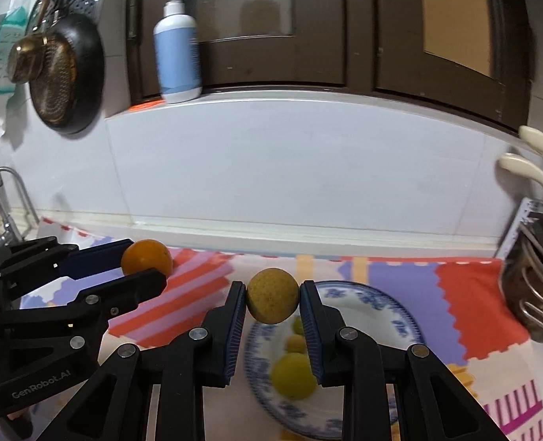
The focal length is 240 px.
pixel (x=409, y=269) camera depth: 33.4 centimeters
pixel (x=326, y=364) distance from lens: 6.6 centimeters
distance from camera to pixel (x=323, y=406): 18.8 centimeters
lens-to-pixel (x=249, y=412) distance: 18.9 centimeters
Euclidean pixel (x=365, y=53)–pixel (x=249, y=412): 46.1 centimeters
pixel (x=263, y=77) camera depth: 30.6 centimeters
